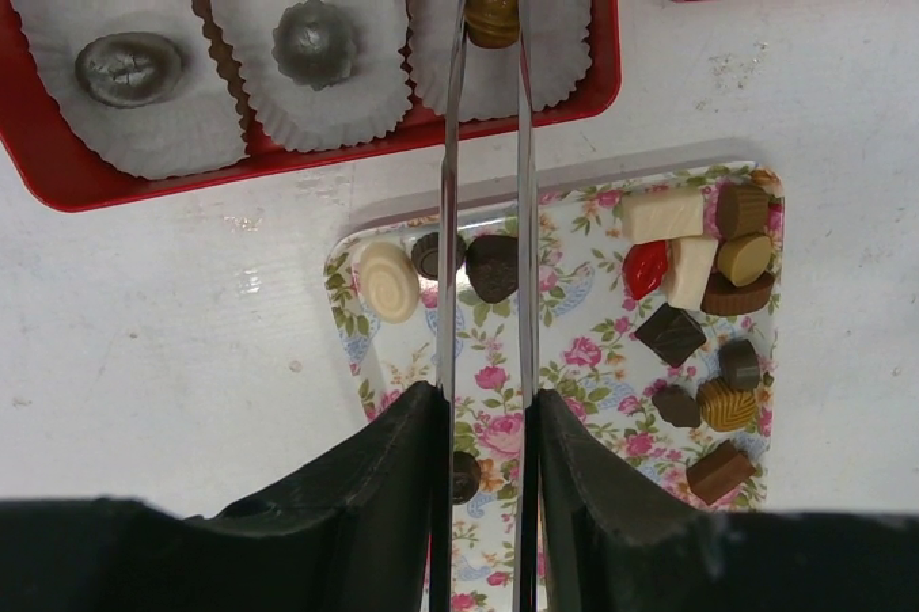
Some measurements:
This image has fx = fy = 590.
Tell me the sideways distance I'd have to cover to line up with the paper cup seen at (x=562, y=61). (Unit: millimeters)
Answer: Right: 25 mm
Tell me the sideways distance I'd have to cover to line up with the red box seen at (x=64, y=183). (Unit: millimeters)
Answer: Left: 148 mm
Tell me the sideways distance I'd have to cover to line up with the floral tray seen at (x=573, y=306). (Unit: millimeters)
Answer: Right: 37 mm
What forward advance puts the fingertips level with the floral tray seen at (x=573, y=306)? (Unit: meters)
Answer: 0.116 m
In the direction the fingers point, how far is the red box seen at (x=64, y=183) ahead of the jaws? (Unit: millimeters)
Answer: 83 mm
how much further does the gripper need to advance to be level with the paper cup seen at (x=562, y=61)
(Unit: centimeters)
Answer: 15.0 cm
